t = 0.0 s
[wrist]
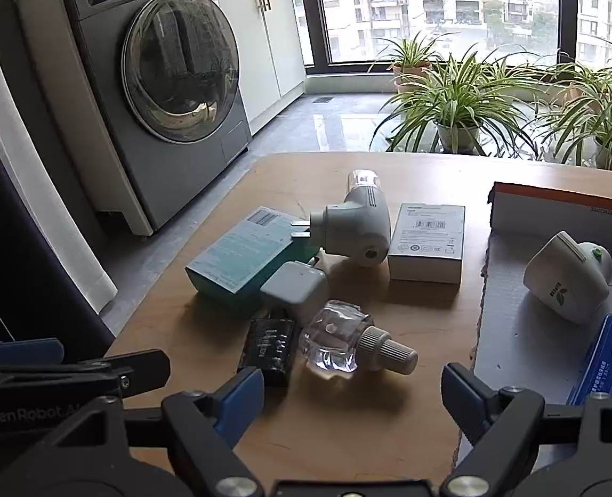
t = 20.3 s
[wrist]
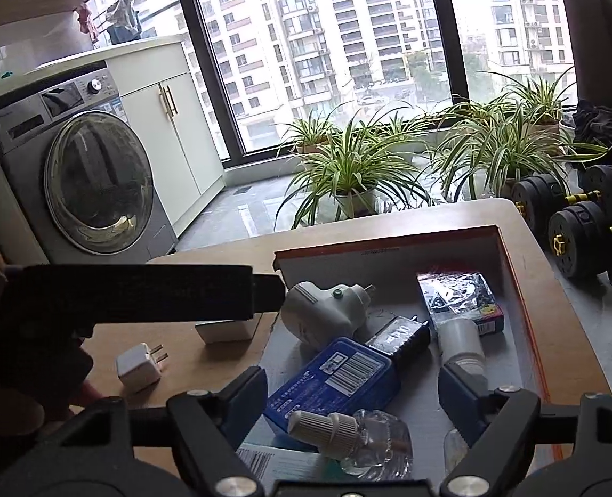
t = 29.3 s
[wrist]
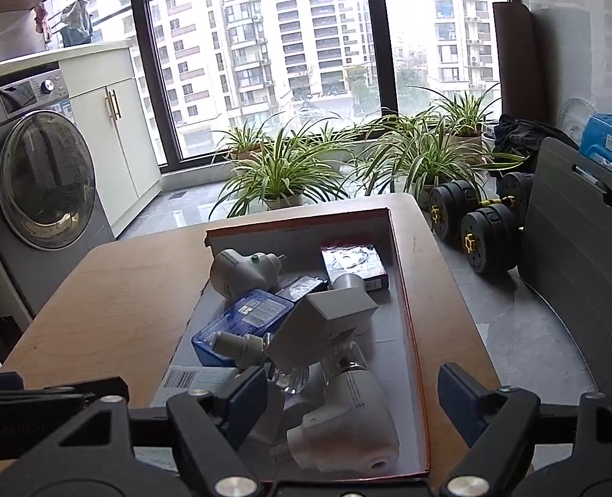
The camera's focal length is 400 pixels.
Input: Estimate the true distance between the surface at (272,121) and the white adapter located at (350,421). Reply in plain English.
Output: Straight-line distance, the surface at (272,121) to the white adapter located at (350,421): 210.8 cm.
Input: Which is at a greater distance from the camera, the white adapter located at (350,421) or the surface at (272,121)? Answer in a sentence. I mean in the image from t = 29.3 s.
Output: Comparing the white adapter located at (350,421) with the surface at (272,121), the object at greater depth is the surface at (272,121).
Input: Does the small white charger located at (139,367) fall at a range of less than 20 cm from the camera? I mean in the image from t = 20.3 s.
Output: Nope.
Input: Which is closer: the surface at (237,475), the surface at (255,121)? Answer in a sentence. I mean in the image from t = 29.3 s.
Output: Out of the surface at (237,475) and the surface at (255,121), closest to the camera is the surface at (237,475).
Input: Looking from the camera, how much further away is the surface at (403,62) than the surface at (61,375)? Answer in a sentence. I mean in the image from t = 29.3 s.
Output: The depth of the surface at (403,62) exceeds that of the surface at (61,375) by 154.3 cm.
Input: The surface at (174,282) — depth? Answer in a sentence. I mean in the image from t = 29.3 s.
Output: Judging by eye, the surface at (174,282) is 52.0 cm from the camera.
